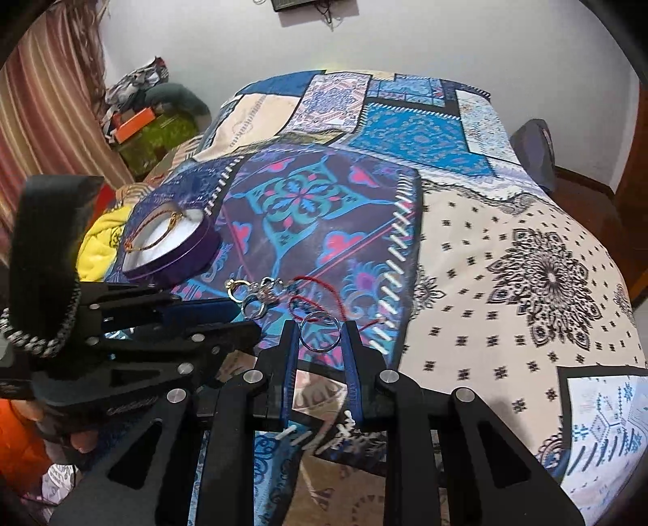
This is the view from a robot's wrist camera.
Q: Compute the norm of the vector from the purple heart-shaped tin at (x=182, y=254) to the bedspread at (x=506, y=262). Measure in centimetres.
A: 25.4 cm
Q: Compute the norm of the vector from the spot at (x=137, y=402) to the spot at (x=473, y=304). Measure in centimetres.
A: 18.4 cm
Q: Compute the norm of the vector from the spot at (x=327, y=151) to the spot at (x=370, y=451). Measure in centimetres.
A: 29.6 cm
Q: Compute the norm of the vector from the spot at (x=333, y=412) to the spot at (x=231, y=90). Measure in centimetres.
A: 175.1 cm
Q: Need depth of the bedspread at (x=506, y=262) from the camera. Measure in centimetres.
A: 13.6 cm
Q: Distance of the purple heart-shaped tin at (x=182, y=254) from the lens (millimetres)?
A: 195 mm
